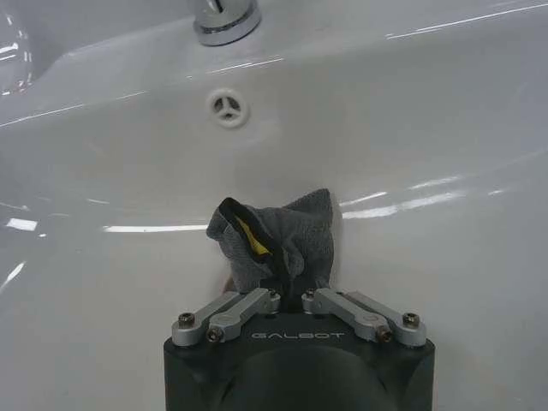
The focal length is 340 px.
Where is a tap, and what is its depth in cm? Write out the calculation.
Pixel: (227, 17)
Opposite edges: (193, 23), (259, 23)
Size in pixels = 259 - 193 = 66 px
Physical size ≈ 4.8 cm
Distance from the camera = focal length · physical size / size in pixels = 340 · 4.8 / 66 = 24.7 cm
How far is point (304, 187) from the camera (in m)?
0.26
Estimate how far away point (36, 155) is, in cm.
28.1
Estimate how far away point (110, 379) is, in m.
0.24
